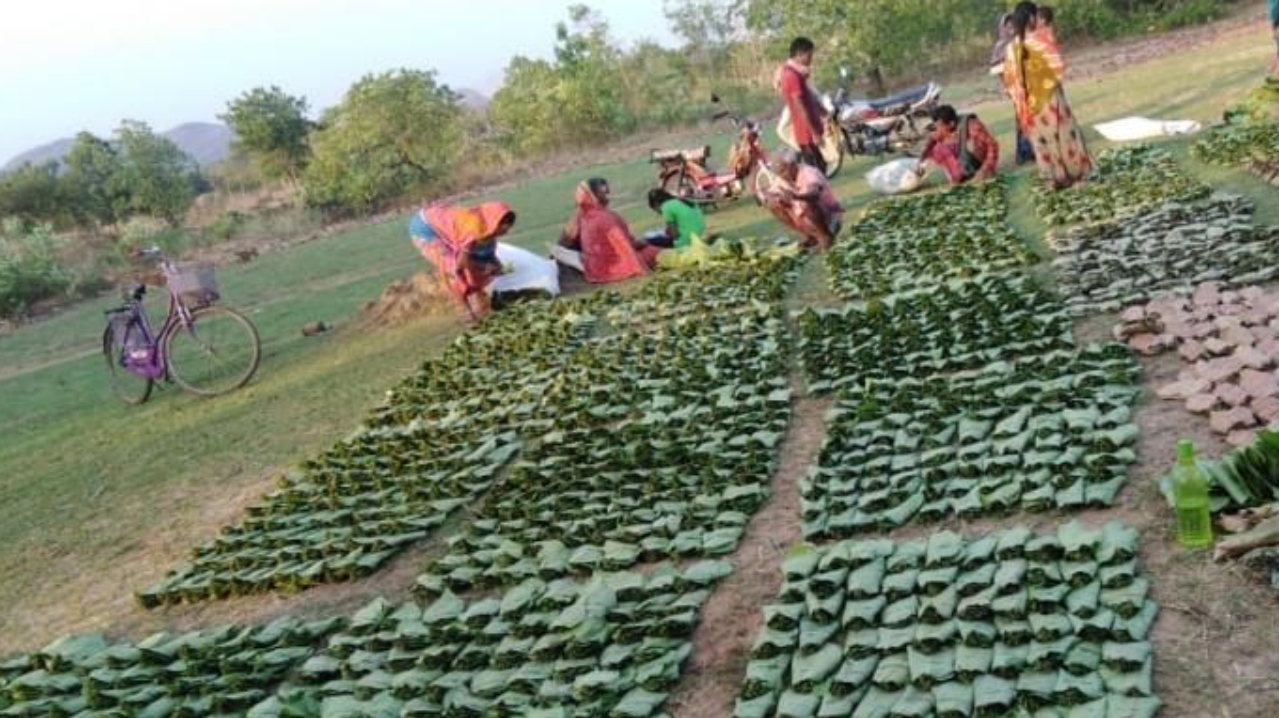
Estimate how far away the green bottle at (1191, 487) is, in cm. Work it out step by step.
Edge pixels: (1183, 439), (1195, 548)
Actual size ~ 39.4 cm
Apparent size = sqrt((1195 - 1183)**2 + (548 - 439)**2) = 110 px
Focal length ~ 1040 px
Depth = focal length * actual size / apparent size = 1040 * 39.4 / 110 = 372.5 cm
